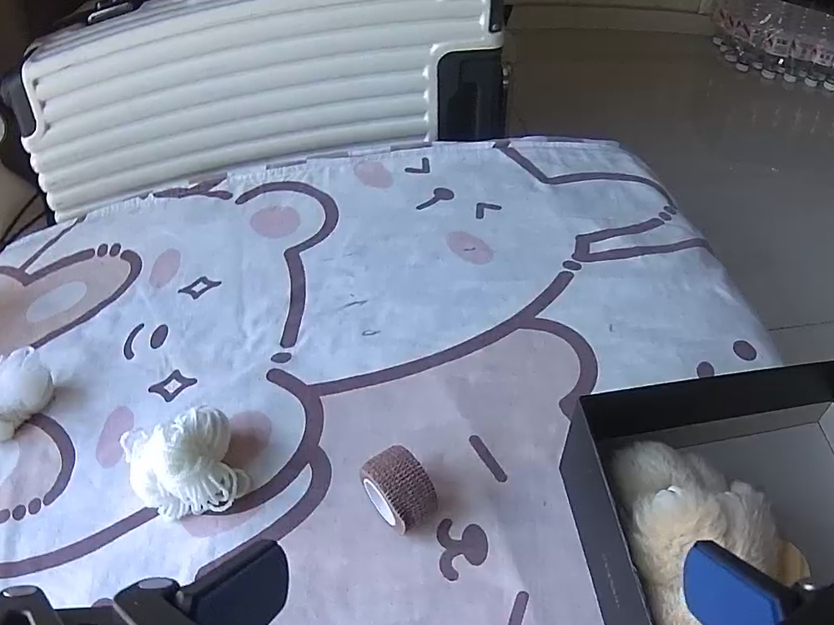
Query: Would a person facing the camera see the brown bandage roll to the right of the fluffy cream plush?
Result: Yes
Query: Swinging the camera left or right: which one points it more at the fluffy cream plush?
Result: Right
